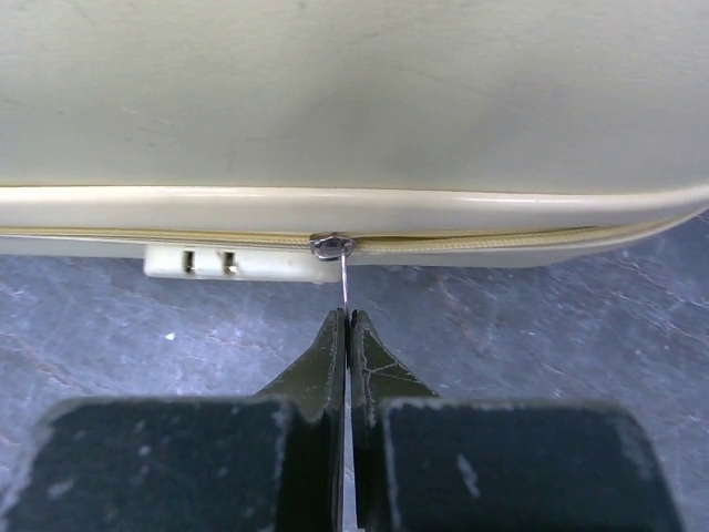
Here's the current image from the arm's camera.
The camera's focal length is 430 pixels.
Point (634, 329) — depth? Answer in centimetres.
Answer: Approximately 23.7 cm.
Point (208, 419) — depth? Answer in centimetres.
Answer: Approximately 3.3 cm.
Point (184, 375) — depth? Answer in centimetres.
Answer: Approximately 24.6 cm.
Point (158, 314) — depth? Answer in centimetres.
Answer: Approximately 25.5 cm.
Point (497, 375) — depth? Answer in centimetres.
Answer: Approximately 23.6 cm.
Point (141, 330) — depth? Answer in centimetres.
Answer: Approximately 25.4 cm.
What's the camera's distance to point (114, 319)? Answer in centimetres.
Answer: Approximately 25.6 cm.
